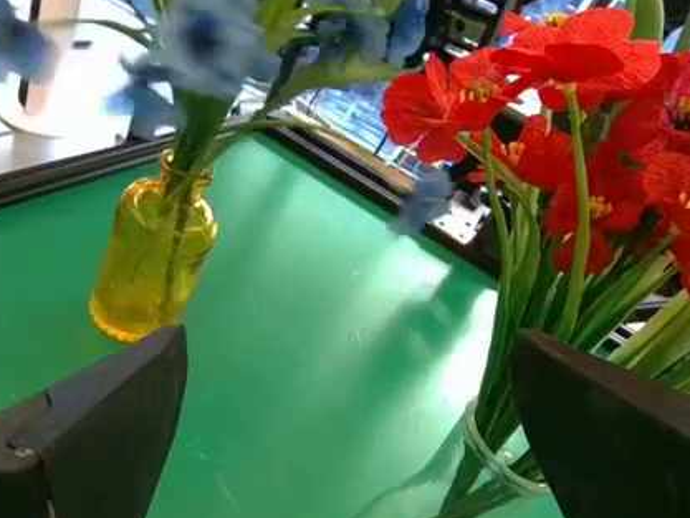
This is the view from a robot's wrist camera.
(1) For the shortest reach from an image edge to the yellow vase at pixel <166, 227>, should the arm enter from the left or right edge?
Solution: left
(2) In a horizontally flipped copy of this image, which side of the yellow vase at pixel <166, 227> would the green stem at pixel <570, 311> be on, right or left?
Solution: left
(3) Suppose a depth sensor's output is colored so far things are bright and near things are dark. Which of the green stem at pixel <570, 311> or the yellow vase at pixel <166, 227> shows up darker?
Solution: the green stem
